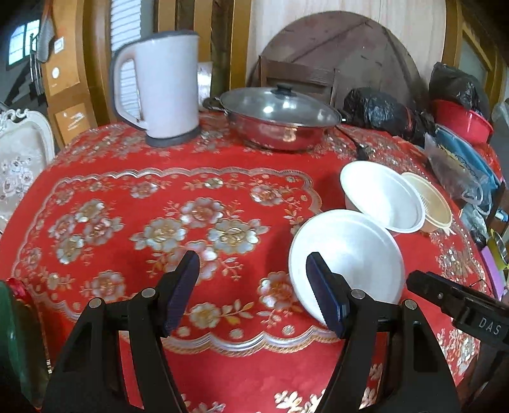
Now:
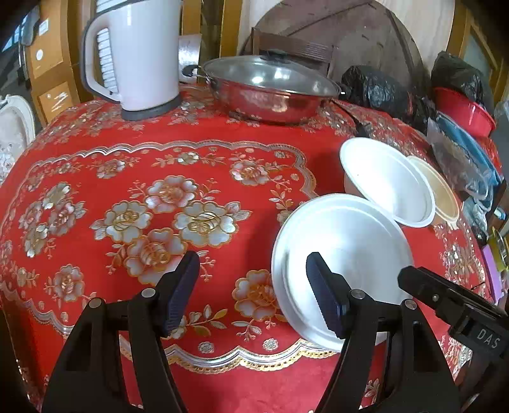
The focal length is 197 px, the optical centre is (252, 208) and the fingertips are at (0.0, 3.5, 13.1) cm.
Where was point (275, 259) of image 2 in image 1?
[291, 263]
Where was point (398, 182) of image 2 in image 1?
[392, 196]
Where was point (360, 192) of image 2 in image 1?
[357, 207]
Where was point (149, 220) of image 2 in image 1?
[185, 234]
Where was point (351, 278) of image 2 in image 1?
[352, 278]
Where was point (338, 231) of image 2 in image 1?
[339, 239]
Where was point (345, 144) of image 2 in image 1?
[345, 168]
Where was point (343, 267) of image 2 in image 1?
[345, 269]
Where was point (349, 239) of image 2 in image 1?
[349, 246]
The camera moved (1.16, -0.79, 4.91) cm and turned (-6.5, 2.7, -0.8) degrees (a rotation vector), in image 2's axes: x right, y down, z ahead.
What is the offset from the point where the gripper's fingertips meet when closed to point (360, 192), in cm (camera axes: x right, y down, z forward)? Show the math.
Match in image 1: (357, 207)
Lens distortion: too large to triangulate
Estimated depth ≈ 17.4 cm
Right of the camera ≈ 10.7 cm
Down from the camera ≈ -1.6 cm
From the fingertips = (right, down, depth) - fingertips = (10.7, -1.6, 17.4) - (0.0, 3.5, 13.1) = (10.7, -5.1, 4.3) cm
If I closed now, would that point be between the fingertips? no
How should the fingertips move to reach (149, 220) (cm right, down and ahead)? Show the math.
Match in image 1: (185, 234)
Lens distortion: too large to triangulate
Estimated depth ≈ 18.3 cm
Right of the camera ≈ -10.6 cm
Down from the camera ≈ 1.3 cm
From the fingertips = (right, down, depth) - fingertips = (-10.6, 1.3, 18.3) - (0.0, 3.5, 13.1) = (-10.6, -2.2, 5.2) cm
If I closed now, would that point be between the fingertips? no
